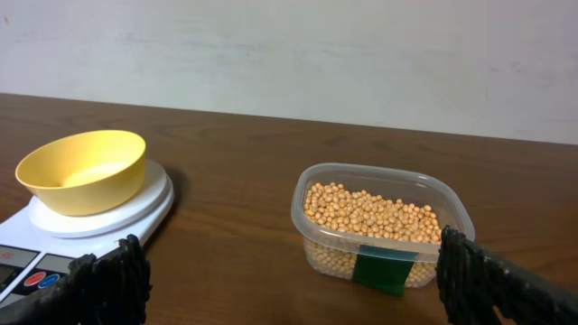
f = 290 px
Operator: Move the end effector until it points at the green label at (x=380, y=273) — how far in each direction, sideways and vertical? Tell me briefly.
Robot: Adjust 3.3 inches to the right and 5.1 inches down.
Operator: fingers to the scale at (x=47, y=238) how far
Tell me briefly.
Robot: Looks like 12.4 inches.
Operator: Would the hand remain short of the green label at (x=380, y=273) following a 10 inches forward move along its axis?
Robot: no
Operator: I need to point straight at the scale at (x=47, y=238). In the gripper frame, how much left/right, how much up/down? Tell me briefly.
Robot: Shift 9.5 inches to the left and 4.8 inches down.
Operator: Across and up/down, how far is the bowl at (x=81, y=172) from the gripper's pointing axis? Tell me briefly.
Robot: Move 9.6 inches to the left and 3.3 inches down.
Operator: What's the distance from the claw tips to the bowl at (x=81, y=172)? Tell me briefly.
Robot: About 13.7 inches.
